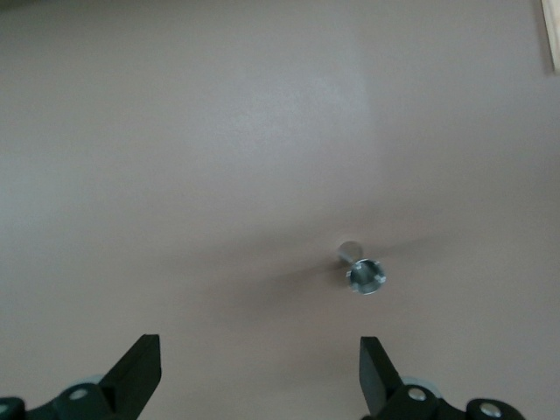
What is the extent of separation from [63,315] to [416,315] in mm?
599

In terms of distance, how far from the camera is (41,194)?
21.21 inches

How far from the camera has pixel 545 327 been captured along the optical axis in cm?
57.4

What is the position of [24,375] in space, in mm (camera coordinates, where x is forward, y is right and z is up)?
(587, -451, -282)

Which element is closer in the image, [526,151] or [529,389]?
[526,151]

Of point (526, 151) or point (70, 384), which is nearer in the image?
point (526, 151)

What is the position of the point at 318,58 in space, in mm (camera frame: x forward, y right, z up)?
(506, 52, 233)

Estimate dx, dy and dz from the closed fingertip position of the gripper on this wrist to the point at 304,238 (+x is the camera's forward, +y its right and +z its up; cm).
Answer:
(38.5, 4.6, 2.2)

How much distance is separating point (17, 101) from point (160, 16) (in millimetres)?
256

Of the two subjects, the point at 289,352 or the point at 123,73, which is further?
the point at 289,352

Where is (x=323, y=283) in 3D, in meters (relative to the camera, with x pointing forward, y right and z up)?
(0.561, 0.067, -0.115)

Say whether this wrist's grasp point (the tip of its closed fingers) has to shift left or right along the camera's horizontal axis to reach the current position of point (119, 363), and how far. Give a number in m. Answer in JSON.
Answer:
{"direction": "left", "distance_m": 0.050}

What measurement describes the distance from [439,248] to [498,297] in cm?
13.6

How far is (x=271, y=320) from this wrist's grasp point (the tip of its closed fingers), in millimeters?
424

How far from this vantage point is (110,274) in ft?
1.835

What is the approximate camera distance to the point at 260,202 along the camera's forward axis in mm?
541

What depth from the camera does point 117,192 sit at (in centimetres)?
53.8

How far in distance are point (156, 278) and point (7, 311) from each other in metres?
0.262

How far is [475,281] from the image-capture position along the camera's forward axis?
1.840 feet

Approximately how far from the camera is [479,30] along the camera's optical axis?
500 millimetres

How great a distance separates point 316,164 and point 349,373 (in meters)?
0.363

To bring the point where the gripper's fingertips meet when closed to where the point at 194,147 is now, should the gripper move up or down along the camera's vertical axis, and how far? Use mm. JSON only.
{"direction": "up", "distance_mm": 165}

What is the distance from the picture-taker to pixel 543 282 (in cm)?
56.1

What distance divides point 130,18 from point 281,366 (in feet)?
1.975

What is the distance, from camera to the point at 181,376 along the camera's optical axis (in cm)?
58.8
